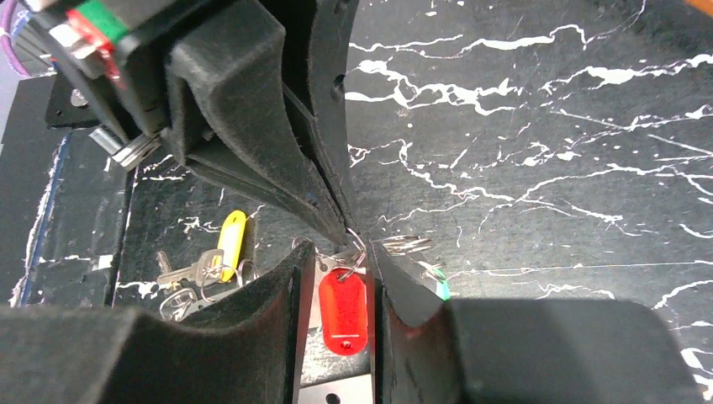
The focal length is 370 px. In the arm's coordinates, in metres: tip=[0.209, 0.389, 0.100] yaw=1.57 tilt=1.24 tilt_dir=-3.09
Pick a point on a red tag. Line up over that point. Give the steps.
Red tag: pixel (342, 295)
Going straight down, the gripper lands at: (349, 263)
Offset right in the image ≈ -0.004 m
Offset up in the image ≈ -0.015 m
Image right, in the arm's axes = (cos(yaw), sin(yaw)) = (cos(1.57), sin(1.57)) = (0.001, 1.000)
Image up, in the arm's axes = (-sin(yaw), cos(yaw)) = (-1.000, 0.001)
Move = offset right × image right + offset up × image up = -0.004 × (0.001, 1.000) + (-0.015) × (-1.000, 0.001) = (0.015, -0.004) m
New position = tip + move = (0.209, 0.389) + (0.015, -0.004) = (0.224, 0.385) m
Length of the move = √(0.015² + (-0.004)²) = 0.016 m
Lined up to begin with (within 0.02 m)? 0.016 < 0.02, so yes
